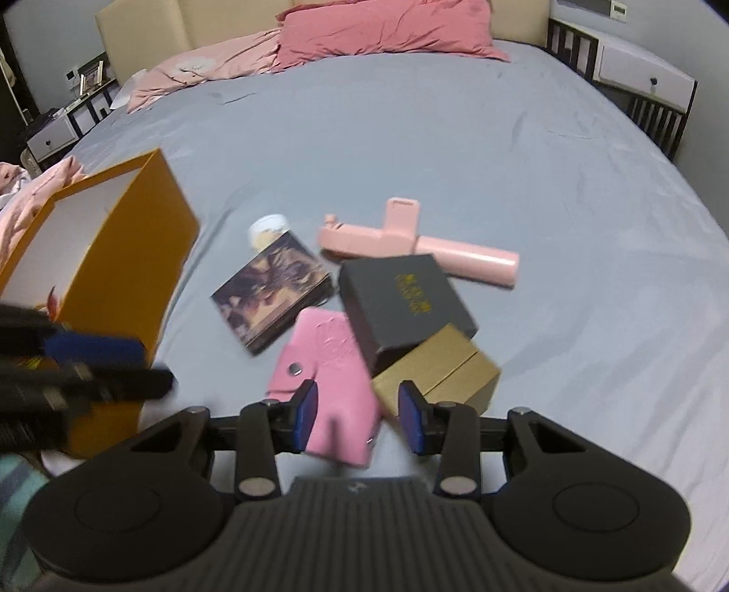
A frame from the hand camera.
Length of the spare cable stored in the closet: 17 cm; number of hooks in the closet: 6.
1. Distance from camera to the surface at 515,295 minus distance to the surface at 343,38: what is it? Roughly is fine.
-54 cm.
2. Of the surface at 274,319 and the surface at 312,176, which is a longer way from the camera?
The surface at 312,176.
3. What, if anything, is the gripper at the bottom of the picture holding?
The gripper does not appear to be holding anything.
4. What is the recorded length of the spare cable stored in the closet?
17 cm
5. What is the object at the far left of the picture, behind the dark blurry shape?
It is an open yellowish-brown box with a pale interior.
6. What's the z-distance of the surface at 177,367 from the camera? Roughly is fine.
27 cm.
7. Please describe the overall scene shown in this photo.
Several items, including boxes and pink objects, are spread out on a light grey-blue surface that resembles a bed, with pink fabric at the far end. An open yellowish-brown box stands at the left, and white furniture with dark slatted parts is visible in the background. Black gripper parts appear in the foreground.
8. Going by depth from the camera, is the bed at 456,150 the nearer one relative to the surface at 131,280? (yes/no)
No.
